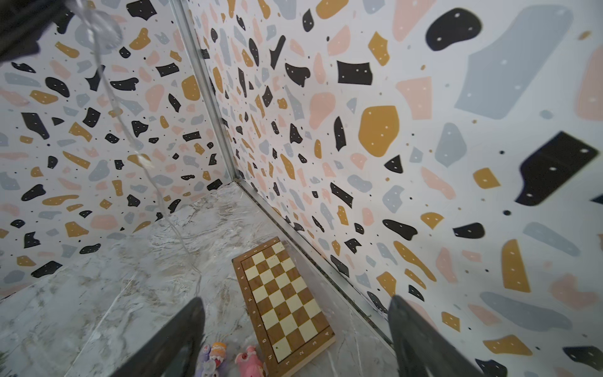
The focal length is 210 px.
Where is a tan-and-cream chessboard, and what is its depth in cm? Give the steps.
Position in the image: (294, 333)
Edges: (251, 322), (310, 292)
Apparent span = √((310 - 251)² + (322 - 292)²) = 66 px
Physical span ≈ 11.9 cm
Depth = focal length × physical span / apparent span = 210 × 11.9 / 66 = 37.9 cm
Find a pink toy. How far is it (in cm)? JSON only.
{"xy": [248, 362], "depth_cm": 35.0}
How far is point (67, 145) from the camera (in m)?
0.531
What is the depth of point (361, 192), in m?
0.332
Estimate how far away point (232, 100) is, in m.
0.570
